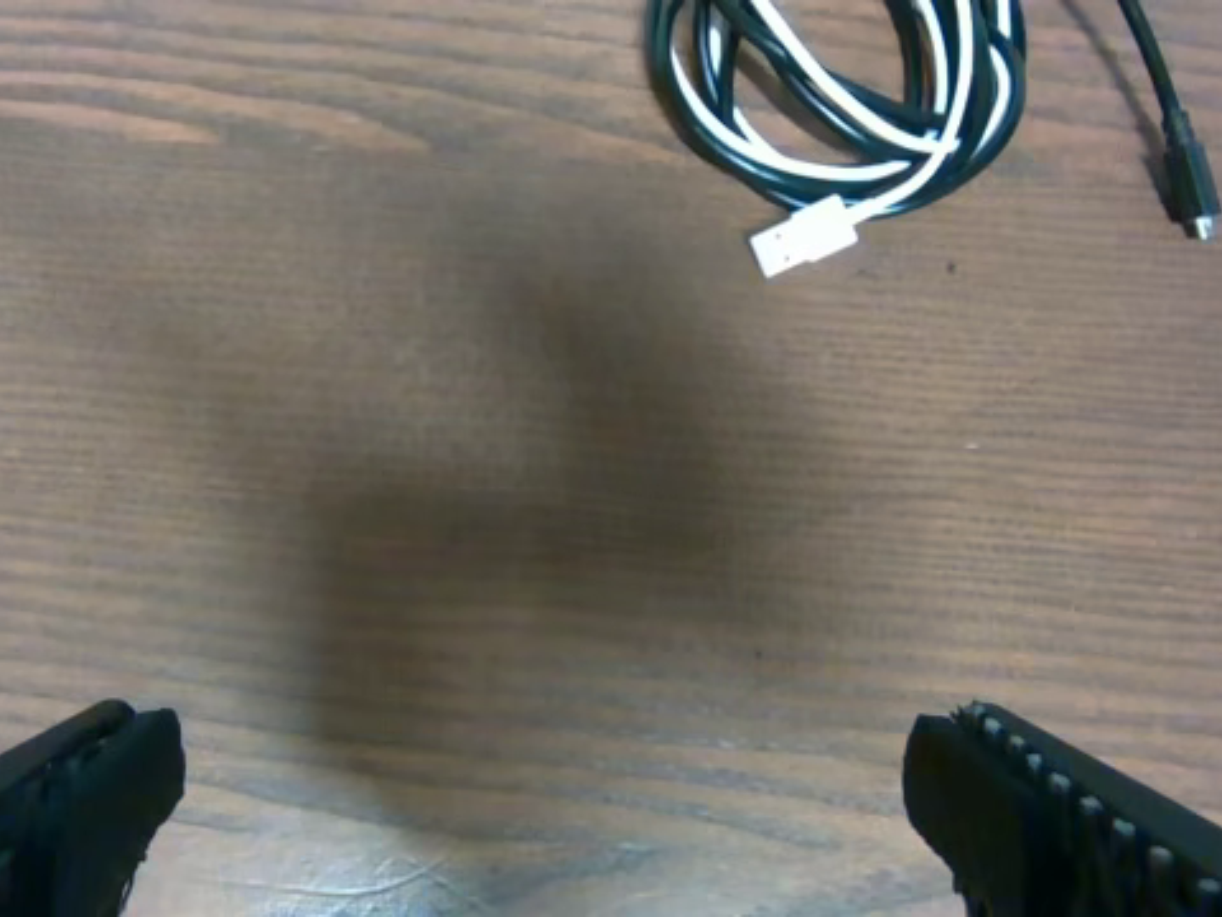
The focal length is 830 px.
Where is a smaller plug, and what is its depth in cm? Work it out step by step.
Pixel: (1192, 192)
Edges: (1172, 114), (1204, 240)
Size in pixels = √((1204 − 1172)² + (240 − 114)²) = 130 px
Real size ≈ 3.7 cm
Distance = focal length × real size ÷ size in pixels = 830 × 3.7 ÷ 130 = 23.6 cm
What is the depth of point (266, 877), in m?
0.183
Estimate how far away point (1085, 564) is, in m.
0.207
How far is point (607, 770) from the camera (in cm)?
19.1
